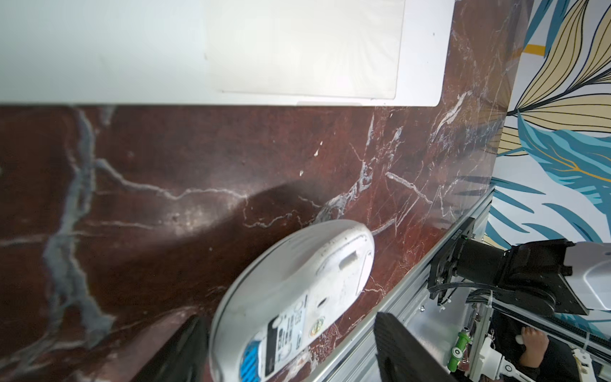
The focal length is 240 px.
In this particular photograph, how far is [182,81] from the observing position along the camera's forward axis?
0.252 ft

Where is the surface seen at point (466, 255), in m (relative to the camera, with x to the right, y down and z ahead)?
(0.262, 0.099, 0.415)

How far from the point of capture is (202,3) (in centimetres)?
7.6

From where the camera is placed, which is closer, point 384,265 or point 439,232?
point 384,265

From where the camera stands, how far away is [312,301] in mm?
113

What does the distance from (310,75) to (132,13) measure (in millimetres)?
73

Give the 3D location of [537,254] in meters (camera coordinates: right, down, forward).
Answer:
(0.325, 0.083, 0.362)

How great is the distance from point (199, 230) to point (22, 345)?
0.060 m

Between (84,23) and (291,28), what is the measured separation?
0.072 m

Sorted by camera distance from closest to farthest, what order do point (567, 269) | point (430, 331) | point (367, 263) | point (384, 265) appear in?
point (367, 263) → point (384, 265) → point (567, 269) → point (430, 331)

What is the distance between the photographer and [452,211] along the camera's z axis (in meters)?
0.407

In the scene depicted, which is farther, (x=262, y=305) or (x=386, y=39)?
(x=386, y=39)

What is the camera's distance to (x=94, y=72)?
0.061m

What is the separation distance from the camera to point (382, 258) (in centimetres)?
24.8

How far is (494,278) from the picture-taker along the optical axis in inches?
15.25

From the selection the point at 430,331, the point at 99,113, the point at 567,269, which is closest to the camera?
the point at 99,113

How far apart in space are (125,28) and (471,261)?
49.1 cm

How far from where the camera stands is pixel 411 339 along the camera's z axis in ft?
0.261

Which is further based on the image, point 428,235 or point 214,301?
point 428,235

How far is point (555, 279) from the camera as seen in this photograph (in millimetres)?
329

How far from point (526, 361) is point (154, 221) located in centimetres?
161.4

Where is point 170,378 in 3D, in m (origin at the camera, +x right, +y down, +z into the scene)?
(-0.039, 0.050, 0.067)

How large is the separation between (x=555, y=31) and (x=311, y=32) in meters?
0.686
